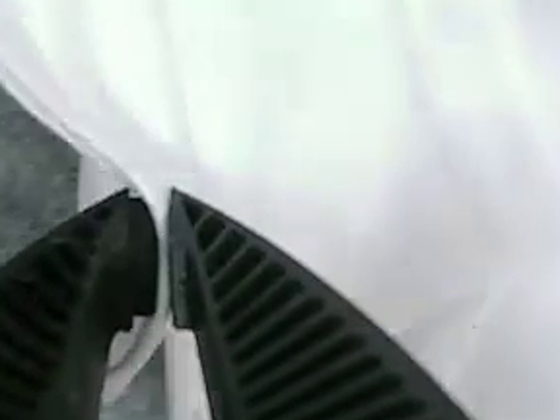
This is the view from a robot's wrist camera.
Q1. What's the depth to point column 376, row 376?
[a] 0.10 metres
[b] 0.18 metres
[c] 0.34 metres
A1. [a]

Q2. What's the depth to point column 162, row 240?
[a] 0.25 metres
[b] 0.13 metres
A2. [b]

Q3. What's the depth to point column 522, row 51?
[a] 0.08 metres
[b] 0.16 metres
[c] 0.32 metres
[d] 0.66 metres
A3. [b]

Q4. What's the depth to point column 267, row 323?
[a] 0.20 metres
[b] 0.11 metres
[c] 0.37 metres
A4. [b]

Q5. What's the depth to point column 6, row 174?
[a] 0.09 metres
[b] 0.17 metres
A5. [b]

